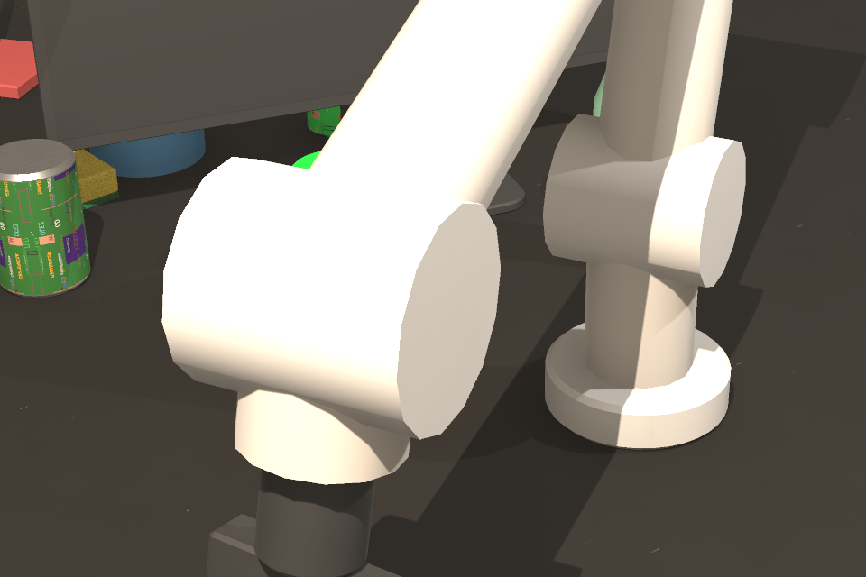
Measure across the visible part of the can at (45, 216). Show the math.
Physical size ~ 12.6 cm
Opposite edges: (45, 139), (45, 297)
Size in the image = 297 - 139 = 158 px
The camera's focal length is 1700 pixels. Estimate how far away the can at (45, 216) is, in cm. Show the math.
Distance from the camera = focal length * physical size / size in the image = 1700 * 12.6 / 158 = 135.6 cm
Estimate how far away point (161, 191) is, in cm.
153.0
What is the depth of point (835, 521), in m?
1.095
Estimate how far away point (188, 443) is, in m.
1.185
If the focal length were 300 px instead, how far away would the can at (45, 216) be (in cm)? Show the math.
Distance from the camera = focal length * physical size / size in the image = 300 * 12.6 / 158 = 23.9 cm
